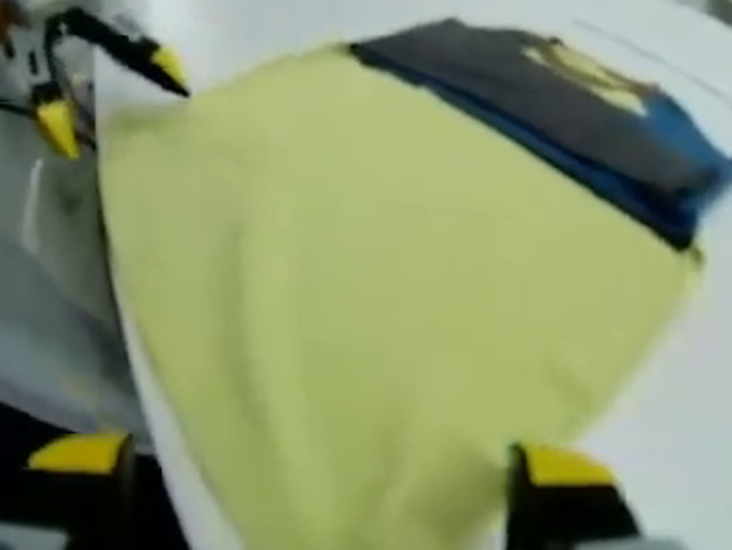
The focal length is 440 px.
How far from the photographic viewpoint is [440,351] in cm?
16.2

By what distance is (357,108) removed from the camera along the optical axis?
0.287 meters

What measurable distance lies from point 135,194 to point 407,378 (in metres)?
0.194

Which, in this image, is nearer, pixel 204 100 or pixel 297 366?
pixel 297 366

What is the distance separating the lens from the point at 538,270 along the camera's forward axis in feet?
0.611

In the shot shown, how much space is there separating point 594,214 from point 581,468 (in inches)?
6.19

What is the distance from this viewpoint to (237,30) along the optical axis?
45.0 cm

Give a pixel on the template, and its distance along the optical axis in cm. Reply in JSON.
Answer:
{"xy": [544, 102], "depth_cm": 28.2}

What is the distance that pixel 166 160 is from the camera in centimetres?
25.7

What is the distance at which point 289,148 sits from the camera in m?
0.257

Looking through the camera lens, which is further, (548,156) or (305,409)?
(548,156)

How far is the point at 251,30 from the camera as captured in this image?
0.442 m

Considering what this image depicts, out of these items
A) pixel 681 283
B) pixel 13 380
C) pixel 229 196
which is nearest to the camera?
pixel 13 380

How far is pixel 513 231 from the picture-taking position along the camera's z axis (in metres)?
0.203

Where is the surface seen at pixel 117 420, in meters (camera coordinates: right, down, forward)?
(-0.096, 0.060, 0.145)

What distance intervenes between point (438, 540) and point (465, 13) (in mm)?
532

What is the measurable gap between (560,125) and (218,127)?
23.7cm

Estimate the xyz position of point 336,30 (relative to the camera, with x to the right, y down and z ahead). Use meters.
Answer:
(-0.026, -0.265, 0.419)
